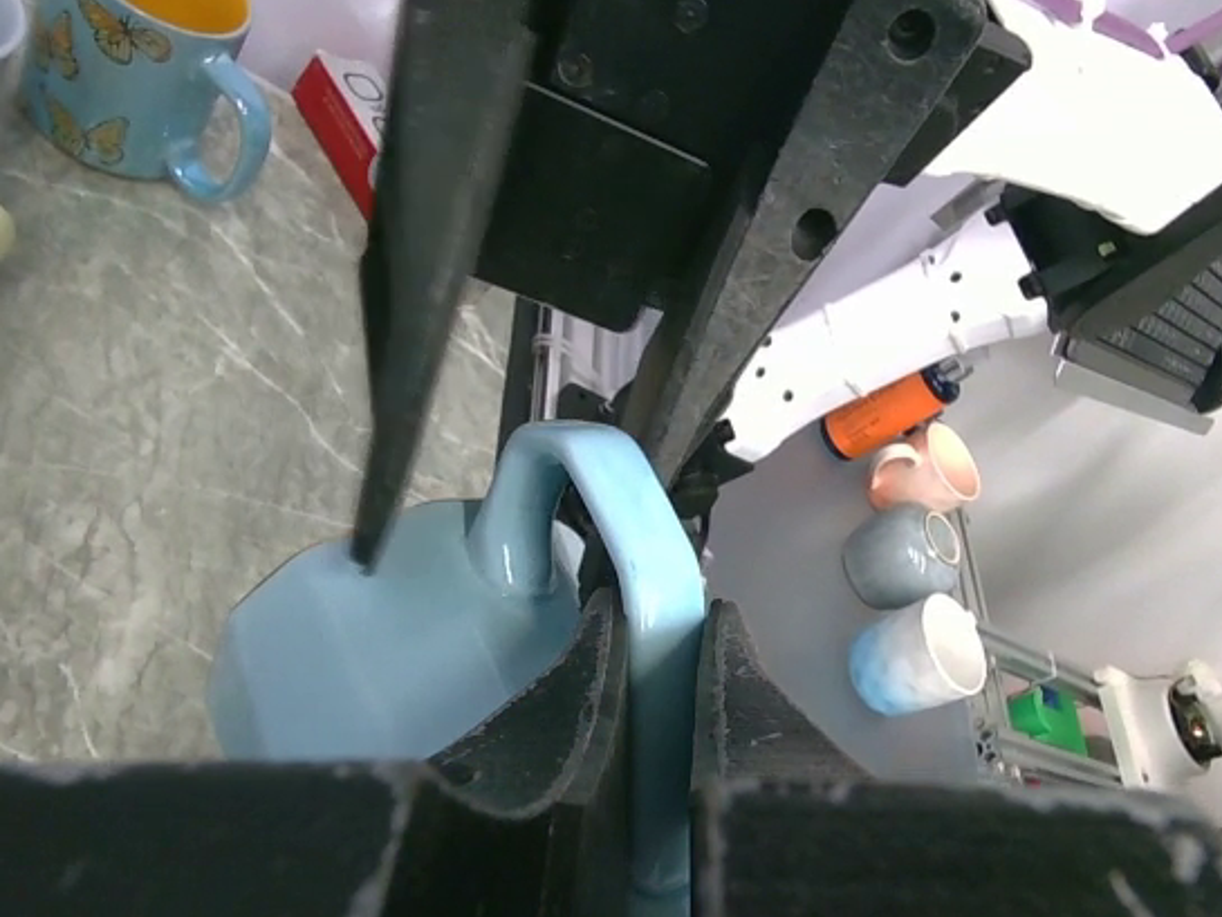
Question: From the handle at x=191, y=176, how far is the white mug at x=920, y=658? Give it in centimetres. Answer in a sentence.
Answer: A straight line from the handle at x=191, y=176 to the white mug at x=920, y=658 would be 60.2 centimetres long.

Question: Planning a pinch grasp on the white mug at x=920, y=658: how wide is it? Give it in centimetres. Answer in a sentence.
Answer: The white mug at x=920, y=658 is roughly 11.5 centimetres across.

